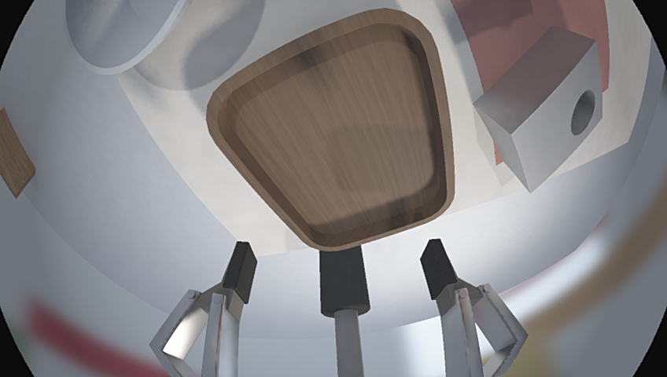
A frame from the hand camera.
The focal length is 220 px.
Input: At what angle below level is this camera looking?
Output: Around 48°
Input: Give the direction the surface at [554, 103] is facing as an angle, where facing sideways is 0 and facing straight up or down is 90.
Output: Around 90°
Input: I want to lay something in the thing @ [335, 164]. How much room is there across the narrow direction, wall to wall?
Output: Around 4.7 in
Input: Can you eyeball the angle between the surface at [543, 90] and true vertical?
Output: Around 0°
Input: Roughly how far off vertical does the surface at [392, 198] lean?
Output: Around 90°
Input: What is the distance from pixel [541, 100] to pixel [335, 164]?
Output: Around 5.6 in
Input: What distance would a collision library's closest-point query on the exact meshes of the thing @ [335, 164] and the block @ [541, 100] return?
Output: Around 1.2 in
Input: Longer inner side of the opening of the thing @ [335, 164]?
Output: Around 5.9 in
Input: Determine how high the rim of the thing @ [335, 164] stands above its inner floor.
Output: Around 0.6 in
